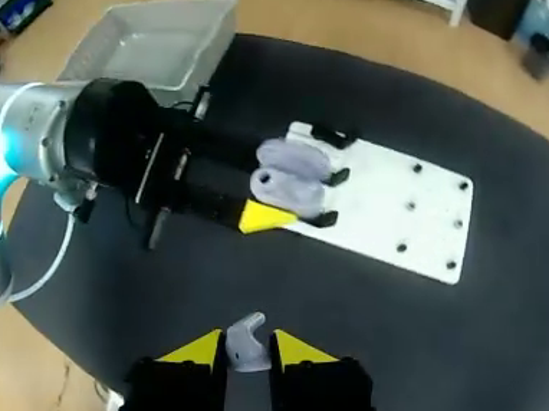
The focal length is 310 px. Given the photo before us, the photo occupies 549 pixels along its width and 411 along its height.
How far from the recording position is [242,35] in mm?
542

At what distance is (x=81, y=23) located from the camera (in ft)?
6.216

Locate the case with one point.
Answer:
(291, 168)

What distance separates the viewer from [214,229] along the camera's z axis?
0.419m

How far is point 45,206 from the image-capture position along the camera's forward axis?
45.8 centimetres

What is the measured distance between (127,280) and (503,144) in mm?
663

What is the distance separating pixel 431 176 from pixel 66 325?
0.623m

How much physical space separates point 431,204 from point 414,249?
0.072m

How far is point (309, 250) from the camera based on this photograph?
0.398m

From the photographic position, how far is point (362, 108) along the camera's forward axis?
1.507 ft

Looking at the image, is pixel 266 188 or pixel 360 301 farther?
pixel 360 301

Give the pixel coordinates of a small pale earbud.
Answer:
(246, 341)

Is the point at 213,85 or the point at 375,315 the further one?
the point at 213,85

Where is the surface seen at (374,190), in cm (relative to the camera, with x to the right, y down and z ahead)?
(13.9, -2.2, 40.9)

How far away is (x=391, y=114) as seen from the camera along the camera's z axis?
452 millimetres

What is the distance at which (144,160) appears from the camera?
20.5cm

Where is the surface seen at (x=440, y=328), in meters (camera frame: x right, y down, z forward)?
(0.229, 0.163, 0.347)

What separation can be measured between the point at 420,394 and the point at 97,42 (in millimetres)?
899

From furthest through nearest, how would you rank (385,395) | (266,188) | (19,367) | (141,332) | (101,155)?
(19,367), (141,332), (385,395), (266,188), (101,155)
